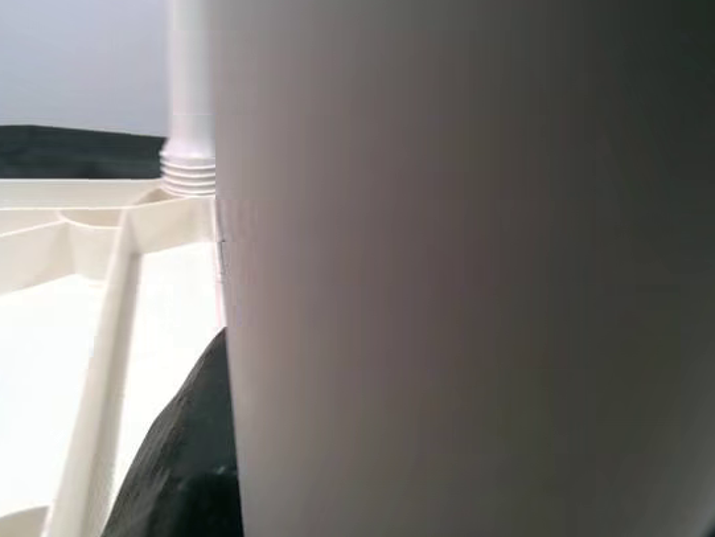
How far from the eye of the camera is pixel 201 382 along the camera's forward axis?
72 millimetres

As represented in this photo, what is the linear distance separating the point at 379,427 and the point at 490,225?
0.086ft

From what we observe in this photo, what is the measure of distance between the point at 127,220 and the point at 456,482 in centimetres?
30.6

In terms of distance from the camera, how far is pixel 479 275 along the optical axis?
2.04 inches

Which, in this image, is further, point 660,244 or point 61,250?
point 61,250

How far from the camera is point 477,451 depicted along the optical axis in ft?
0.197

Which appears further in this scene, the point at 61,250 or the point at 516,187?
the point at 61,250

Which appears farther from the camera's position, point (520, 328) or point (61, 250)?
point (61, 250)

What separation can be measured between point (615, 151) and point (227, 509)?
0.184 feet

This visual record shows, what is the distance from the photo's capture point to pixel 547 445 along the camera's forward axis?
0.059 metres

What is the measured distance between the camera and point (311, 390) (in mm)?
60

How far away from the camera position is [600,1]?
0.142ft

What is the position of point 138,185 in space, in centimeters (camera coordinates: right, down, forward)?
(-15.6, -5.9, 37.1)

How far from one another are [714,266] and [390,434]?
0.037 m

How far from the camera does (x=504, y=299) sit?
5.3cm

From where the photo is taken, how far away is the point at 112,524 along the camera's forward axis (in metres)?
0.061

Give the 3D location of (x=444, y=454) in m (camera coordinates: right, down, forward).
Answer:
(0.010, 0.021, 0.061)

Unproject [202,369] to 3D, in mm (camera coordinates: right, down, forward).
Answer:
(-22, 14, 76)

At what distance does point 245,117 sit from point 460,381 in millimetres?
36

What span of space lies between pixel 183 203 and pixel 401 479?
32.2cm

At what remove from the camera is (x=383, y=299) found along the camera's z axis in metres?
0.054
